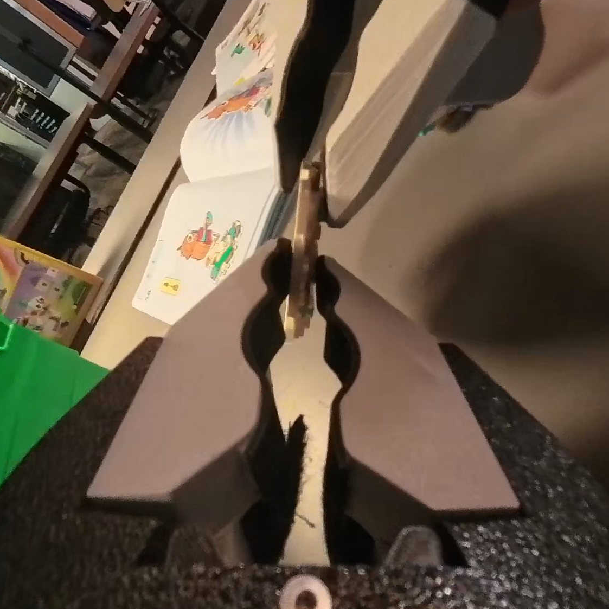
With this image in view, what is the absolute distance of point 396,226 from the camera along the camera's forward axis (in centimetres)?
20.0

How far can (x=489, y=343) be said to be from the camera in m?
0.147

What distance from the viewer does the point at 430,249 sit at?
18.1cm

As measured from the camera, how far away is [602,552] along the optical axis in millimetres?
59

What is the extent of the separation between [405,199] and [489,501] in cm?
16.0

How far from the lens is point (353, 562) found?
14.9 cm

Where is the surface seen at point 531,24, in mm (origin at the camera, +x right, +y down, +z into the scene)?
(60, -74, 115)

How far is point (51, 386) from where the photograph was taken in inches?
9.79

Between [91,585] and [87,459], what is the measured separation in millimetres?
20

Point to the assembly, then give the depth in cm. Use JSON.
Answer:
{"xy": [304, 270], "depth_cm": 12.7}

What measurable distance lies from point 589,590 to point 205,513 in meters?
0.052

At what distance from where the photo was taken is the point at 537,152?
164mm

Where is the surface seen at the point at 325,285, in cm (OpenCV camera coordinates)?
(0.6, -0.5, 12.0)

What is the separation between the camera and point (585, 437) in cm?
11.8

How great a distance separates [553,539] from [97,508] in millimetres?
64
